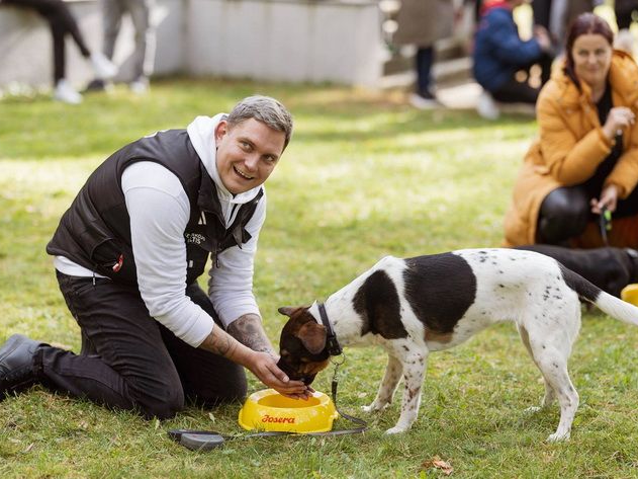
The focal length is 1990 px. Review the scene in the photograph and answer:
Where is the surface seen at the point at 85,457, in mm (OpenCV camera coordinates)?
(-945, 879, 8058)

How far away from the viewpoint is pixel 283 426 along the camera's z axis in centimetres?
865

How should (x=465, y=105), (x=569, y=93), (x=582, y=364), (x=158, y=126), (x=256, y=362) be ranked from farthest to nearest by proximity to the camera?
(x=465, y=105) > (x=158, y=126) > (x=569, y=93) > (x=582, y=364) > (x=256, y=362)

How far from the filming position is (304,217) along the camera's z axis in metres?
16.6

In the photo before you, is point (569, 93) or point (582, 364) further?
point (569, 93)

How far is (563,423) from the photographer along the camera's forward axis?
857cm

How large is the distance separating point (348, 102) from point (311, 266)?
1315 centimetres

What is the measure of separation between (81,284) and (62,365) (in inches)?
17.2

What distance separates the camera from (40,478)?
7.66m

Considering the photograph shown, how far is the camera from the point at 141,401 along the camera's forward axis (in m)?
8.87

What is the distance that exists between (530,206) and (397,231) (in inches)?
118

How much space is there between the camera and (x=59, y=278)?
30.5 feet

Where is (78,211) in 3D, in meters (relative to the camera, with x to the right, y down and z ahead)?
(-1.09, -0.13, 9.03)

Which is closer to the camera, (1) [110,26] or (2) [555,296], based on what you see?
(2) [555,296]

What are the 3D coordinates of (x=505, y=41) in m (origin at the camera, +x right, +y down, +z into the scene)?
(2.27, -2.42, 24.34)

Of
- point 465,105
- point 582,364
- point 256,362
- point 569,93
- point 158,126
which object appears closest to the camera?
point 256,362

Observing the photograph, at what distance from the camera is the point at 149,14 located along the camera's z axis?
26.3m

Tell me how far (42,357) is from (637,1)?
661 inches

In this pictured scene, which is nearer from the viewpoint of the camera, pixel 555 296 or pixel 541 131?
pixel 555 296

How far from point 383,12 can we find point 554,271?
21.2 metres

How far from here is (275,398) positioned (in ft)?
30.2

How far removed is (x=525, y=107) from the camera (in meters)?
27.0

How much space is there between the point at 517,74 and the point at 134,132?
6.65 meters
